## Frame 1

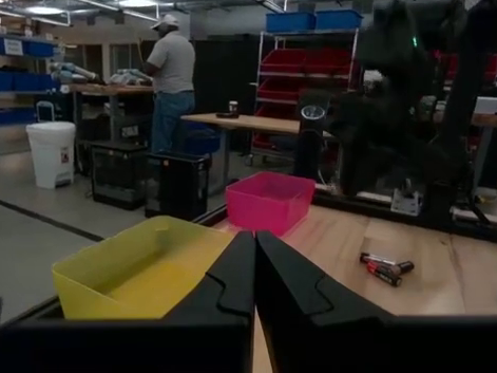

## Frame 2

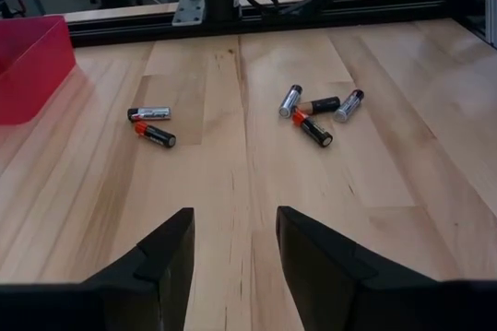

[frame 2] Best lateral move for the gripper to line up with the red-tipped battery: left.
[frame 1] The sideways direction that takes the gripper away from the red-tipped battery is left.
